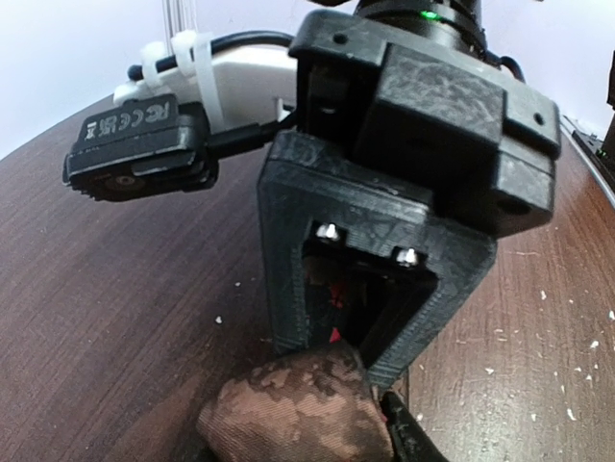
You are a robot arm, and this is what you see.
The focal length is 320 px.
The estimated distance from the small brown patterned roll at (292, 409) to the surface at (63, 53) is 58.2 centimeters.
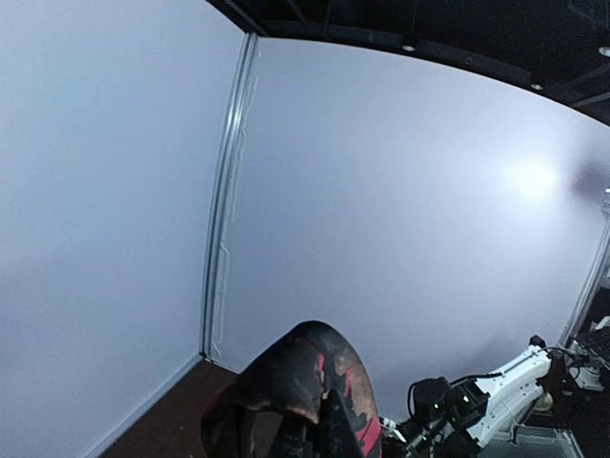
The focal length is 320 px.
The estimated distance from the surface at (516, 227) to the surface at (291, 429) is 78.5 centimeters.
